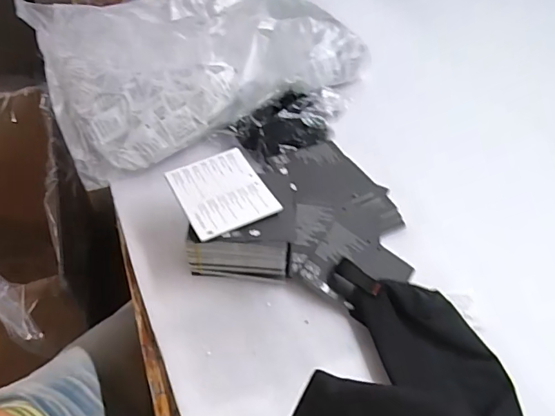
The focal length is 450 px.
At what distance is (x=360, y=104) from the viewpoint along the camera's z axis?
1.50 meters

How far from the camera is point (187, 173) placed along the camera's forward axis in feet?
1.59

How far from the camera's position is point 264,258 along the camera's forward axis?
0.46 meters

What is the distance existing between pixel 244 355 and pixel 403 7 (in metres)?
1.10

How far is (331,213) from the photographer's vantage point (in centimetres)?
50.9

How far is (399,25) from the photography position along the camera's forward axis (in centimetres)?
127.0

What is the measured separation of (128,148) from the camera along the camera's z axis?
545mm

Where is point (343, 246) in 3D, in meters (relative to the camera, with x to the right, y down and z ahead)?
(0.069, 0.041, 0.496)

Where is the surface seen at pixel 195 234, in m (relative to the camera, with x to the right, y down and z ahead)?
(-0.082, 0.026, 0.436)

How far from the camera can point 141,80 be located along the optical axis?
0.57m

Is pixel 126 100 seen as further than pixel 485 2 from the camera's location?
No

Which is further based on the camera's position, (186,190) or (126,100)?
(126,100)

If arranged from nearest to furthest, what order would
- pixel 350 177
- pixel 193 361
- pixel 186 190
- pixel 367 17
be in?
pixel 193 361 → pixel 186 190 → pixel 350 177 → pixel 367 17

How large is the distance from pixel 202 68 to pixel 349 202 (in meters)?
0.26

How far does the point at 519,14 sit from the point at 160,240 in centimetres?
124.7

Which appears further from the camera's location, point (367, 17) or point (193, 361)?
point (367, 17)

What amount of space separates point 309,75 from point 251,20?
0.11 metres

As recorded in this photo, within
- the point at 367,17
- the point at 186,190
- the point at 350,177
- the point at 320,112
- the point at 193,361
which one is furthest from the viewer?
the point at 367,17

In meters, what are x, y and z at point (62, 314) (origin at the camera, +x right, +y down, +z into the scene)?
(-0.376, 0.186, 0.747)

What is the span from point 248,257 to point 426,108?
125.0cm

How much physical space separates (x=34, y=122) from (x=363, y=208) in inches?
29.36

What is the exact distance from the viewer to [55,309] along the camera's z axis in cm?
73.6

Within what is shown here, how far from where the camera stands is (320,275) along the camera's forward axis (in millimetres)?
479
